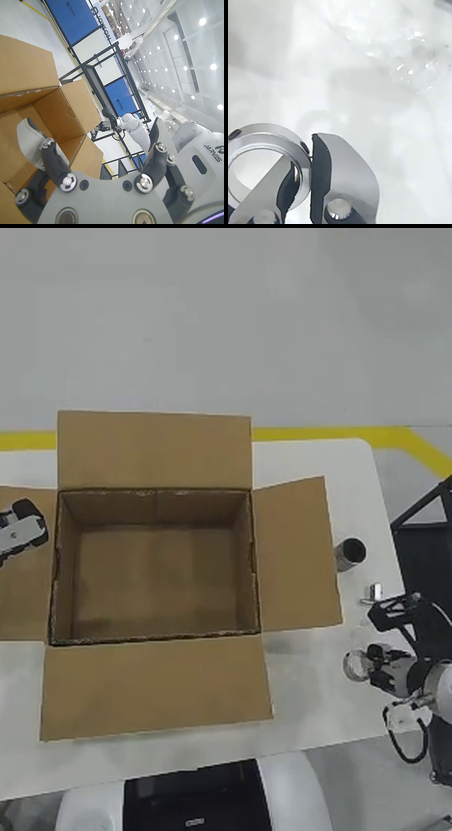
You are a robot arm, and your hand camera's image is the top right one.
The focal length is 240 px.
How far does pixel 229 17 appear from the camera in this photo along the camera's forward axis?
0.22 meters

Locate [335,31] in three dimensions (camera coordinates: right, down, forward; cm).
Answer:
(-0.6, -6.6, 21.3)

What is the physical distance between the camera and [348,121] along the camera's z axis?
0.23m

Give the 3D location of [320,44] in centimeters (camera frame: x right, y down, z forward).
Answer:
(-1.8, -5.7, 21.6)

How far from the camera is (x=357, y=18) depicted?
209 millimetres

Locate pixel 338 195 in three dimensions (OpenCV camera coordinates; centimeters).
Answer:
(-0.1, 3.2, 9.1)

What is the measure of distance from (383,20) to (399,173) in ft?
0.45

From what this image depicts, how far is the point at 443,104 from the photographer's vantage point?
21.8cm

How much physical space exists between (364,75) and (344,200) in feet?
0.49

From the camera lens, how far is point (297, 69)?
0.22 meters

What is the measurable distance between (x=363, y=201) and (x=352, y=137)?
142mm

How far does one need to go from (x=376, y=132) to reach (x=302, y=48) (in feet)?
0.33

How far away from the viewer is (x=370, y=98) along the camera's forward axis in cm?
22.3

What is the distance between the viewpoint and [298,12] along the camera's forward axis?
0.21 meters

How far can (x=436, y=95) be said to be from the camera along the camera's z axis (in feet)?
0.71

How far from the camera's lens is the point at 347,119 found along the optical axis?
22.9cm

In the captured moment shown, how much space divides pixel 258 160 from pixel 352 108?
114mm

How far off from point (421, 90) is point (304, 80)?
0.10m
